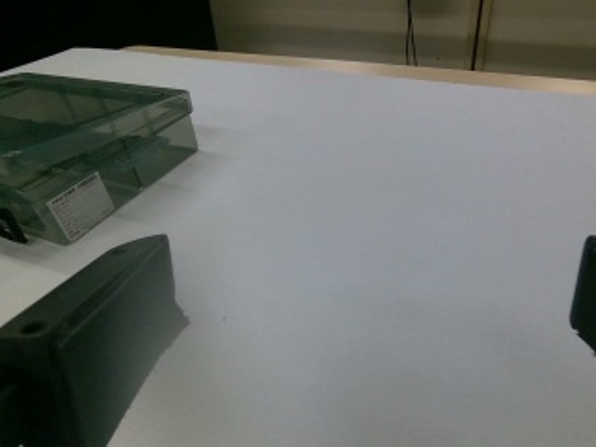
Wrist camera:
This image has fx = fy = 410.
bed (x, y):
no bed visible
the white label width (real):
0.03 m
